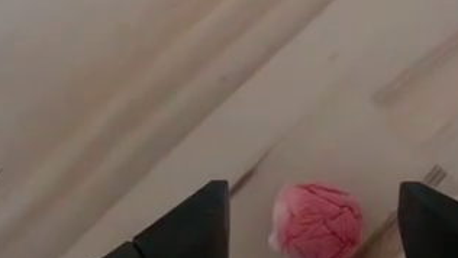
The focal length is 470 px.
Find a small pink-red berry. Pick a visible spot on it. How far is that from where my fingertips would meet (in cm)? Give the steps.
Where the fingertips would meet: pixel (316, 207), depth: about 11.0 cm
Small pink-red berry: pixel (316, 228), depth: about 12.9 cm
Ahead = object depth - fingertip depth = 12.9 - 11.0 = 1.9 cm
Right of the fingertips: about 0.2 cm
Down from the fingertips: about 0.9 cm
Straight-line distance = sqrt(ahead^2 + right^2 + down^2) = sqrt(1.9^2 + 0.2^2 + 0.9^2) = 2.1 cm
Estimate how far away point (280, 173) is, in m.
0.144
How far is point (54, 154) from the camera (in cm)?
14.6
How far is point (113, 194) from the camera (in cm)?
14.3
